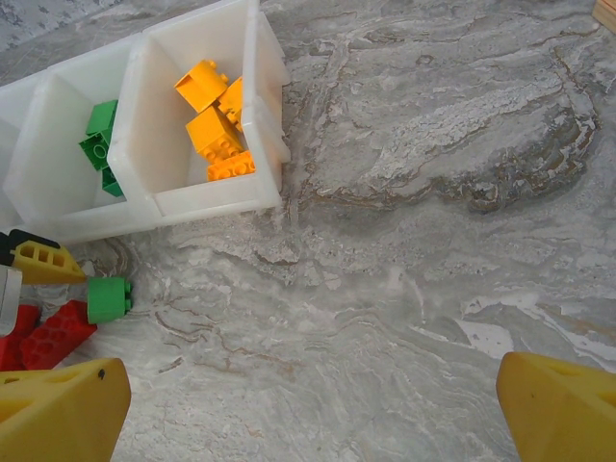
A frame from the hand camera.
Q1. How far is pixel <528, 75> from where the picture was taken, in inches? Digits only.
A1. 11.3

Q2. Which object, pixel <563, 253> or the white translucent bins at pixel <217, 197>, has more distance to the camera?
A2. white translucent bins at pixel <217, 197>

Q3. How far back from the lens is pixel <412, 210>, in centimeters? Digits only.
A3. 28.0

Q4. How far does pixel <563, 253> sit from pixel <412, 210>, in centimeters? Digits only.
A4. 10.0

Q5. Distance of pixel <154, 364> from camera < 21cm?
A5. No.

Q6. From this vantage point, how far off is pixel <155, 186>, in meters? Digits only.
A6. 0.319

